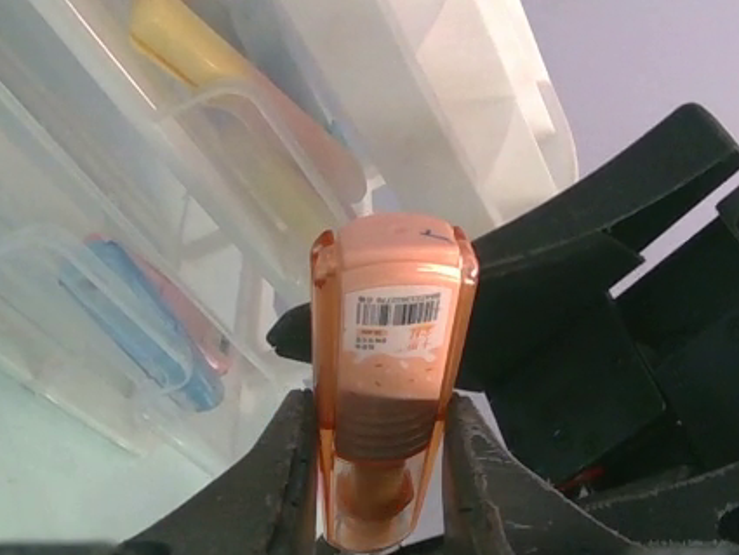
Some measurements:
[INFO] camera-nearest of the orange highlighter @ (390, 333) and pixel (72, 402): The orange highlighter @ (390, 333).
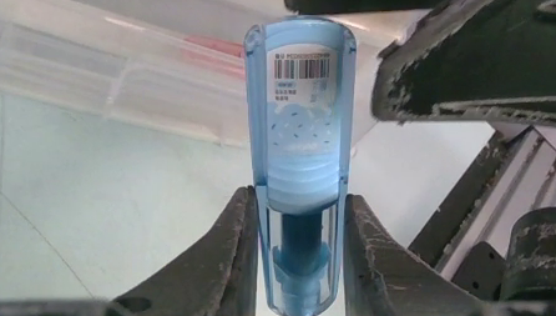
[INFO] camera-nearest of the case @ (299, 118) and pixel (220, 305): Pixel (220, 305).
